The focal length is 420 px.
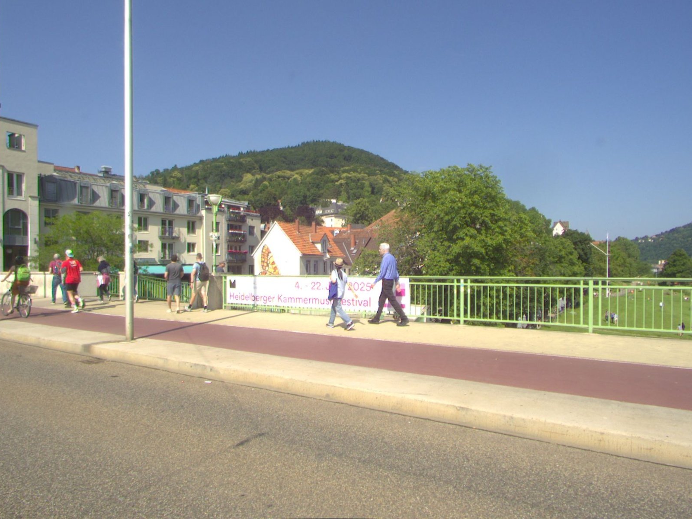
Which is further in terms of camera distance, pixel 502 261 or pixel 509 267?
pixel 509 267

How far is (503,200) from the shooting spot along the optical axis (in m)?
32.4

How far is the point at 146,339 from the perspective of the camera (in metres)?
7.96

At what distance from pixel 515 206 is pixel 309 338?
94.9 feet

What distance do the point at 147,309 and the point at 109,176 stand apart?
58.4 m

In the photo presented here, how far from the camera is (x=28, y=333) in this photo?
8.80 m

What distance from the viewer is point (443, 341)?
24.9ft

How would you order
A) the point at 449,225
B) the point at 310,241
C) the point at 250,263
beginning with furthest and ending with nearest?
the point at 250,263
the point at 310,241
the point at 449,225

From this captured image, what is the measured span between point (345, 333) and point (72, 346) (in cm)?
523

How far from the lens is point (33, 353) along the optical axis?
7.66 m

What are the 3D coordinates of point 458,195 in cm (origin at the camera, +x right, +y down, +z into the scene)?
(739, -403, 2841)

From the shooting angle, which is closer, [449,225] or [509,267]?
[449,225]

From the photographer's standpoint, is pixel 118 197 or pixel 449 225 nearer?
pixel 449 225

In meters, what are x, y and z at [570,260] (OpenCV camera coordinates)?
(40.41, 0.12, 77.94)

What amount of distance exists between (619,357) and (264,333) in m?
6.08

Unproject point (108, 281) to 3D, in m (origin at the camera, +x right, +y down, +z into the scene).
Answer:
(-9.03, 0.81, 15.83)

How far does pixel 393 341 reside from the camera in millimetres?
7693

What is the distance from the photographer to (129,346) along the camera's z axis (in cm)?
728

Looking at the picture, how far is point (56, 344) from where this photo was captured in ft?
26.6

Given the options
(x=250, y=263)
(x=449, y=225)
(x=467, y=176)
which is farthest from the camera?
(x=250, y=263)

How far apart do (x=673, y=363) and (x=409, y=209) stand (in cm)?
2963

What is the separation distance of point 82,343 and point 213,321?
3.03 meters

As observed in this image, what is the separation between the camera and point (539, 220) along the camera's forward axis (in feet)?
191
